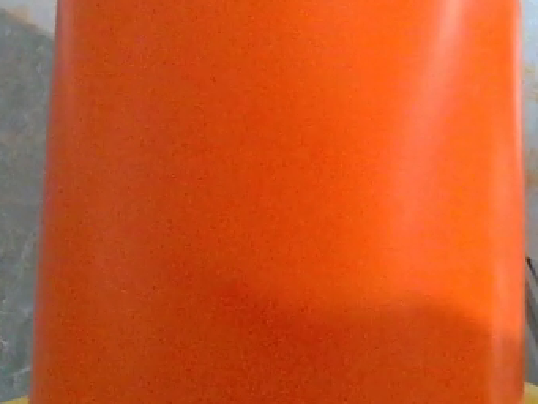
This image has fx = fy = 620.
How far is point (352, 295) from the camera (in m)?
0.05
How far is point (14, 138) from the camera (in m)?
0.44
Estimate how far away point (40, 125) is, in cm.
46.4
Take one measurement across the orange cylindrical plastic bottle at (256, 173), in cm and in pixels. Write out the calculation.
Real span ≈ 4.5 cm
Edge pixels: (48, 173), (519, 173)
Span in pixels = 519 - 48 = 471 px
